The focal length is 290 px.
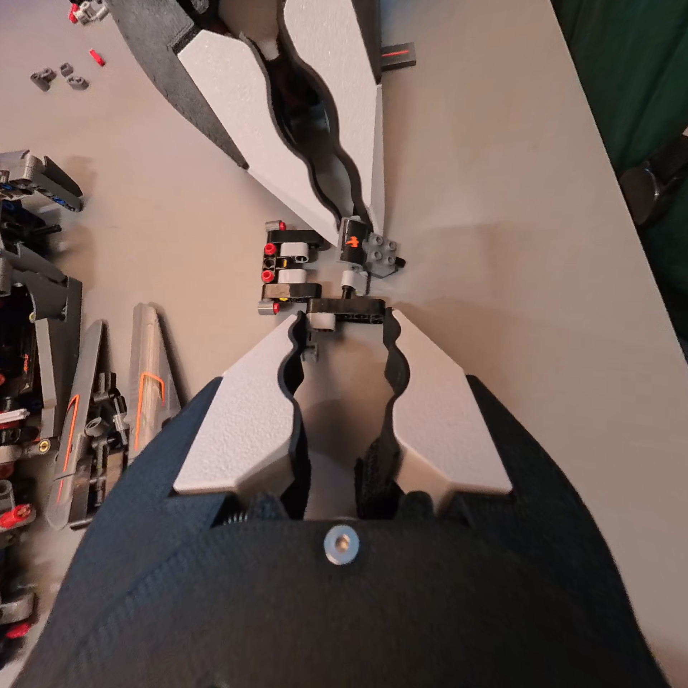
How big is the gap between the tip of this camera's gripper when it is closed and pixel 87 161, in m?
0.222

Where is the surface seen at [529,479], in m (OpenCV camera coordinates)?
(0.040, 0.030, 0.063)

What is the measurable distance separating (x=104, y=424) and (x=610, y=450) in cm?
24.0

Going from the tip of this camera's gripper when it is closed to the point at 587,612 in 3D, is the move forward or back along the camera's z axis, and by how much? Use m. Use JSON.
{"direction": "back", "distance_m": 0.107}

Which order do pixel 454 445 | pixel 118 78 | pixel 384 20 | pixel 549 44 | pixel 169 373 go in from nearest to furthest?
pixel 454 445 → pixel 169 373 → pixel 549 44 → pixel 384 20 → pixel 118 78

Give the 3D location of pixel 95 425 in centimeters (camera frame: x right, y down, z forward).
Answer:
(-12.3, 4.1, 14.3)

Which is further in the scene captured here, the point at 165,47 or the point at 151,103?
the point at 151,103

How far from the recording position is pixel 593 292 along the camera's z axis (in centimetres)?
14.3

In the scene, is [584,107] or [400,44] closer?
[584,107]

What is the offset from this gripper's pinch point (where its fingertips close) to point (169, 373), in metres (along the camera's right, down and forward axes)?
(-0.092, 0.031, 0.001)

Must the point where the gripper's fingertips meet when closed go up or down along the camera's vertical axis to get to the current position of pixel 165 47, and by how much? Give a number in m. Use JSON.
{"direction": "up", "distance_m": 0.091}

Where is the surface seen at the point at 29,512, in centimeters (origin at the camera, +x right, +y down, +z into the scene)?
(-15.2, 8.2, 13.9)

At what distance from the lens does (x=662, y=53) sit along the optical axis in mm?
132

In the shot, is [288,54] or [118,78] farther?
[118,78]

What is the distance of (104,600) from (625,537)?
0.176 m

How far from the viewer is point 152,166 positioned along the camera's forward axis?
19.7cm

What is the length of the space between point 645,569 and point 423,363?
12.8cm

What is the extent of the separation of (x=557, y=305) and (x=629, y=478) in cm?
8.1

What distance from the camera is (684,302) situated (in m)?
0.149

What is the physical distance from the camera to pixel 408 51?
18.7cm

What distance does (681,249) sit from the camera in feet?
0.465

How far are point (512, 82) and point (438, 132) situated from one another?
55mm

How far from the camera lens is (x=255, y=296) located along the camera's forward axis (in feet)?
0.544

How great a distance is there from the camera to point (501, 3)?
0.622 ft

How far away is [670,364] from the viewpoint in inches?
5.19

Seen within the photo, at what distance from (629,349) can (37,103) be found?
0.429 meters

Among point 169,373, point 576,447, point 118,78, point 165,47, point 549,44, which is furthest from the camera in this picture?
point 118,78
